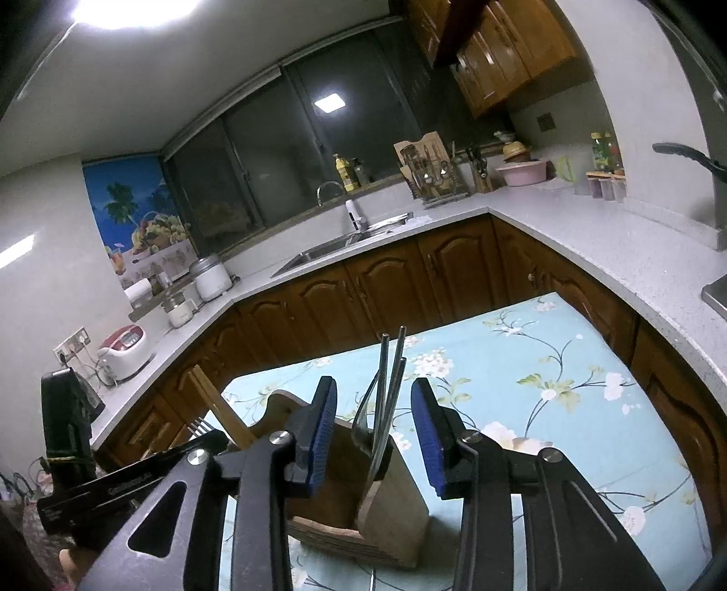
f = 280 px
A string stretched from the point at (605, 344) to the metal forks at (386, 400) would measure 0.369 m.
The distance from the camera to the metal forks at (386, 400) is 0.143 m.
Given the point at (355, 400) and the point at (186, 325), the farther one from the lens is the point at (186, 325).
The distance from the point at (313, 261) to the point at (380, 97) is 1.257 m.
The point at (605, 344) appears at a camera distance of 0.298 m.
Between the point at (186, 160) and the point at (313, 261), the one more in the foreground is the point at (313, 261).
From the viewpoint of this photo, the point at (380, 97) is 1.499 m away.
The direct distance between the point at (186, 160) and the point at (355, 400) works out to 2.546 m.
